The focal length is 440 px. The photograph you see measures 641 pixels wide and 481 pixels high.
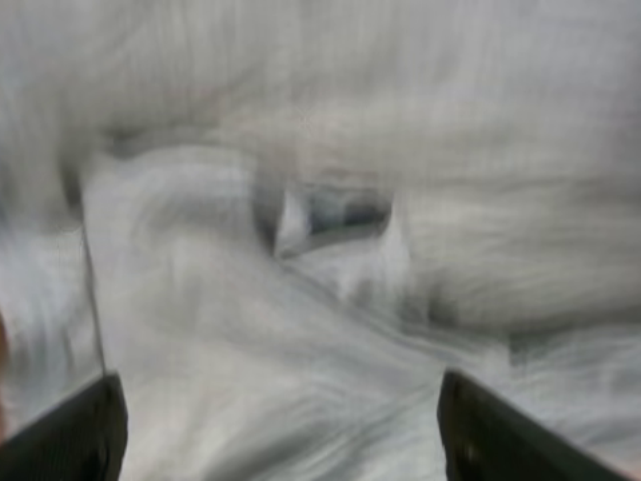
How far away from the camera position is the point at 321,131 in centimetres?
19.4

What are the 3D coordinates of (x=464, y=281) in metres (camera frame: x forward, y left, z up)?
(0.229, -0.073, -0.021)

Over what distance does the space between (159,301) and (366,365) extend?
0.111 metres

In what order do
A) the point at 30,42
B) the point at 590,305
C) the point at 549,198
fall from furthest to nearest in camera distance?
the point at 590,305 → the point at 549,198 → the point at 30,42

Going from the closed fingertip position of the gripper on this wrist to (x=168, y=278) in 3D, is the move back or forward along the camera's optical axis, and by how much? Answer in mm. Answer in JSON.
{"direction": "forward", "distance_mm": 101}

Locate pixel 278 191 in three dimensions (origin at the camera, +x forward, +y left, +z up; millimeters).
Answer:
(196, 20, 22)

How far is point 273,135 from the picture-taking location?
190mm

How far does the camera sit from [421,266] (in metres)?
0.222

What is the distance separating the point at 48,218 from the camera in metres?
0.178

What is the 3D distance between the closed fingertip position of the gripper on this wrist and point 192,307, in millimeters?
118

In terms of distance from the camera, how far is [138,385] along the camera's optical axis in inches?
8.07

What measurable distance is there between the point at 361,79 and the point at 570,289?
0.161 meters

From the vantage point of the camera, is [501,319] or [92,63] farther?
[501,319]

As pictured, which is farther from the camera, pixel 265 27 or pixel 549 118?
pixel 549 118

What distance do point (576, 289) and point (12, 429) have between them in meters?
0.299

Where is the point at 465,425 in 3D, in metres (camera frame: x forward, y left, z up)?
(0.085, -0.027, -0.035)

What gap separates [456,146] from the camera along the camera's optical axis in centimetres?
21.0

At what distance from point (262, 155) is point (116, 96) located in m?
0.065

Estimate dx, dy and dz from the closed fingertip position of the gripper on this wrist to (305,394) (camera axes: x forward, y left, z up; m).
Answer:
(0.131, 0.000, -0.047)

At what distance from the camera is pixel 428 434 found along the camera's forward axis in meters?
0.249

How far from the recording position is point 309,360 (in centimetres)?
22.1

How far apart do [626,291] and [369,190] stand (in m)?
0.163

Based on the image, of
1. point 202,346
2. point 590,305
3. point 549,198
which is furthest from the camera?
point 590,305

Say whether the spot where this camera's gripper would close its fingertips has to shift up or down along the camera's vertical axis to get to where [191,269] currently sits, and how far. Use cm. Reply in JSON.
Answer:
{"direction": "up", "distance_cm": 2.1}

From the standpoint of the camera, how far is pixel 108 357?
0.651 feet

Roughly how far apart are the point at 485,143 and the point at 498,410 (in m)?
0.163

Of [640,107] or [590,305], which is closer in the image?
[640,107]
